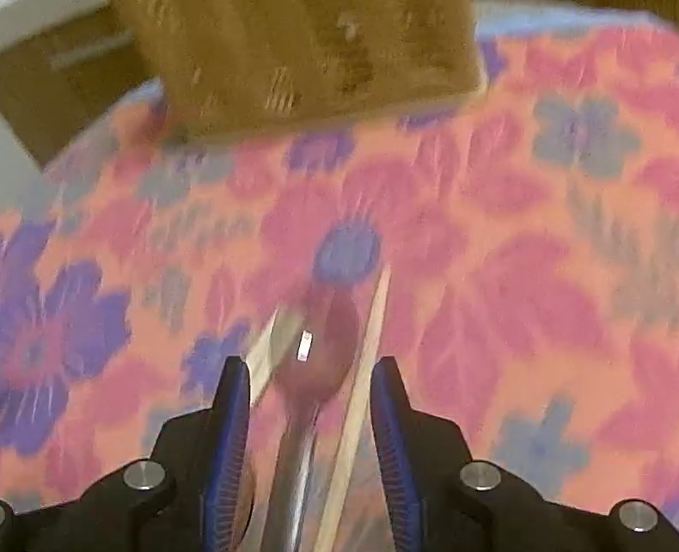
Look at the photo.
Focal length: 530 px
Relative to the camera, the metal spoon at (x=308, y=405) sits at a depth of 195 mm.
In camera coordinates, the spot at (x=520, y=117) has a depth of 260 mm.
distance from the spot at (x=520, y=117) to the metal spoon at (x=308, y=405) is roughly 183 mm
The distance between the lens and the spot at (x=354, y=537) is 161 mm.
